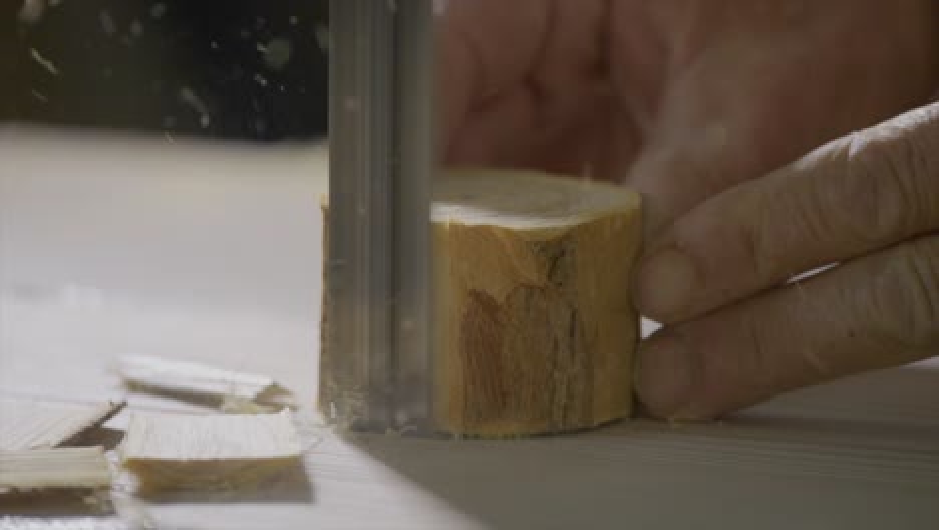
[request] What distance is the point at column 743, row 143 from the camera at in cm? Format: JSON
[reply] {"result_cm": 46.5}
[request] What distance is the wood chip at column 209, row 448 from the camera at in cm? Format: JSON
[reply] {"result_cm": 35.6}
[request] What distance is the cylindrical wood log at column 528, row 302 from the camera at in cm? Format: JSON
[reply] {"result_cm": 38.1}
[request] What distance is the point at column 346, row 342 from the camera at in cm? Format: JSON
[reply] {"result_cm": 38.7}
